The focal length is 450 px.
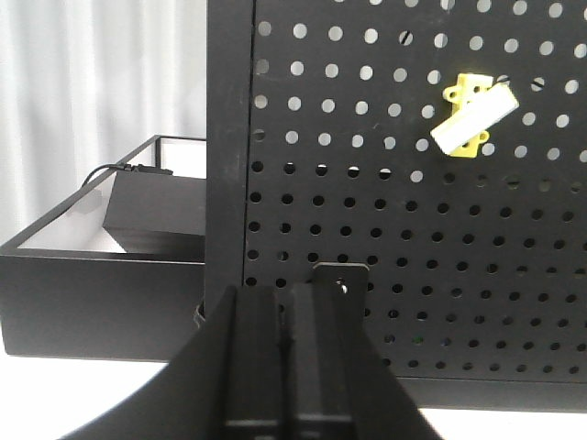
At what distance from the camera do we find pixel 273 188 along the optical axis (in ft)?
0.733

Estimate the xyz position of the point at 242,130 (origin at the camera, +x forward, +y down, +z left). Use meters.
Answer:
(0.210, -0.032, 0.019)

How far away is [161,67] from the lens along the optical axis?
901 millimetres

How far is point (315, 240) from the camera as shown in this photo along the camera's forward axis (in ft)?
0.766

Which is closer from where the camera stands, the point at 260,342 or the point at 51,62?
the point at 260,342

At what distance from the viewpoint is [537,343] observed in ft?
0.840

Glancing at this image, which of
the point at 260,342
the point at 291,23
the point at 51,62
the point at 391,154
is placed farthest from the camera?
the point at 51,62

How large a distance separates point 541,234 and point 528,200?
0.021 m

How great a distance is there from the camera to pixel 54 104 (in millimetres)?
927

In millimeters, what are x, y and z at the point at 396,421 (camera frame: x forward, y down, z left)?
(63, 31, -16)

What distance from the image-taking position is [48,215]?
0.340 m

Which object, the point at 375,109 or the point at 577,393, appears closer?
the point at 375,109

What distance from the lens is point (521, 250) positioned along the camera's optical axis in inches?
9.29

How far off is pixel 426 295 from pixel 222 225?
116mm

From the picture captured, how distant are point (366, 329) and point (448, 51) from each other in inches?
5.89

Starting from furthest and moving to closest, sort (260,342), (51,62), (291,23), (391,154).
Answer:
1. (51,62)
2. (391,154)
3. (291,23)
4. (260,342)

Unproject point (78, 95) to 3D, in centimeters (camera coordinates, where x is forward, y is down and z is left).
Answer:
(91.0, -20.9, 41.2)

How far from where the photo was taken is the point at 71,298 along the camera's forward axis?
27.5 cm

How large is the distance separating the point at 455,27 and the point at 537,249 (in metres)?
0.121

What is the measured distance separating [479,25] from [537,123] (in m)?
0.054

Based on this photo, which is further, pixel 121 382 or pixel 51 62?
pixel 51 62

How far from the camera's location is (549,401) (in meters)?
0.269

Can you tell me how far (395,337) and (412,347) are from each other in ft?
0.039
